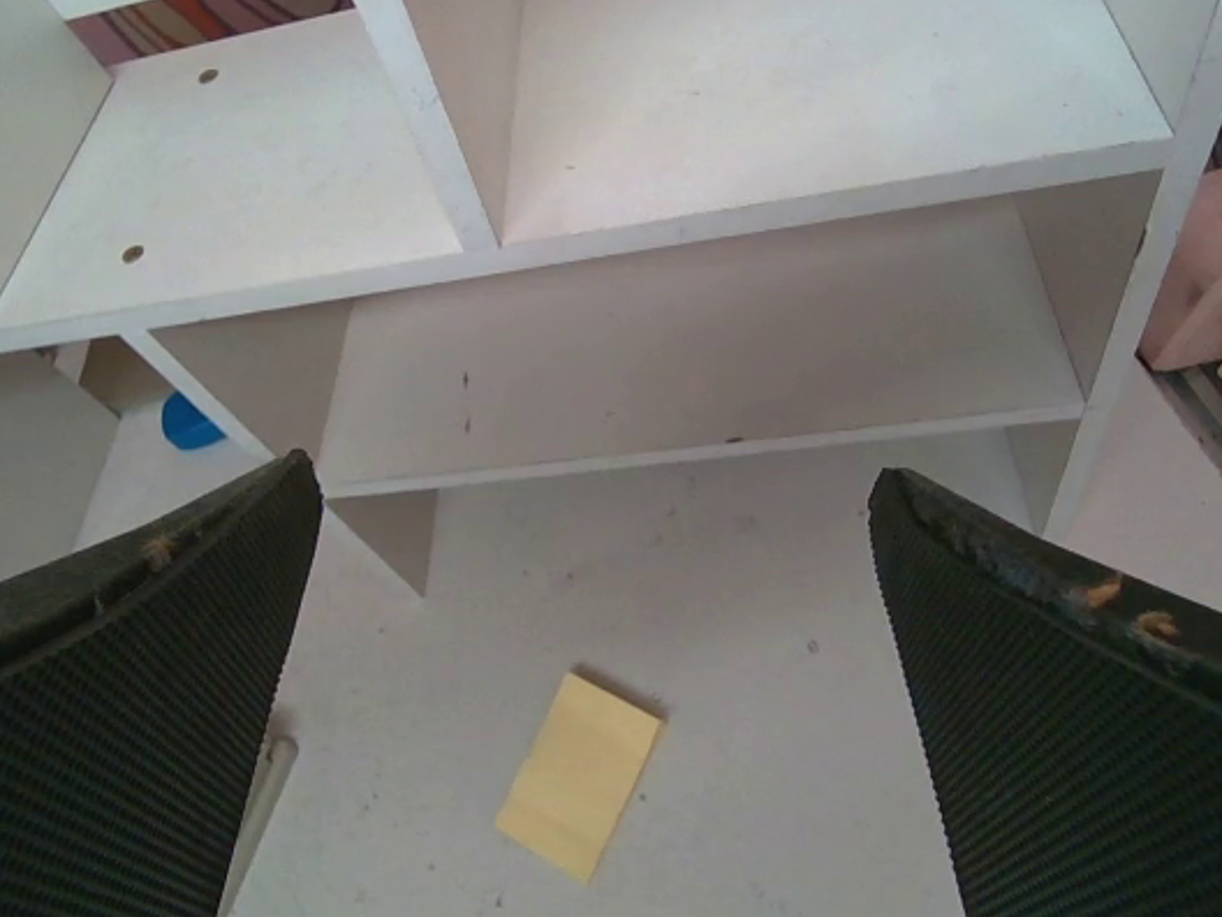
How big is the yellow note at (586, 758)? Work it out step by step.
Actual size ≈ 7.5 cm
Edge pixels: (539, 854), (618, 697)
Apparent size = sqrt((618 - 539)^2 + (854 - 697)^2) = 176 px
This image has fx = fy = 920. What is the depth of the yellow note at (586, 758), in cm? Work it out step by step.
Distance = focal length * actual size / apparent size = 920 * 7.5 / 176 = 39.2 cm
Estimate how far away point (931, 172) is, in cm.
24.5
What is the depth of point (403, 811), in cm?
42.9
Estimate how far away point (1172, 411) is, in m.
0.452
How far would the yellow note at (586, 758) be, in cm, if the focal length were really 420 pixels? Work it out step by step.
Distance = focal length * actual size / apparent size = 420 * 7.5 / 176 = 17.9 cm
